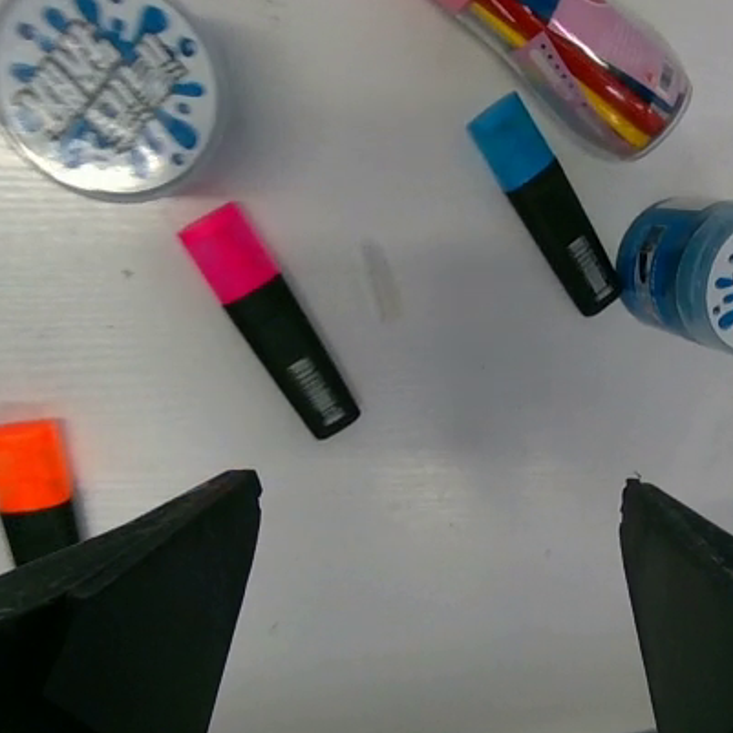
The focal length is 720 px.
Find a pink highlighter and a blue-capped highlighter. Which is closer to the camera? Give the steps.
Pink highlighter: pixel (227, 249), depth: about 27.7 cm
Blue-capped highlighter: pixel (527, 169), depth: about 30.5 cm
Comparison: 27.7 < 30.5
Closer to the camera: pink highlighter
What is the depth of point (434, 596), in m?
0.374
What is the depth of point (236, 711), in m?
0.358
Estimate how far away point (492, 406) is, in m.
0.351
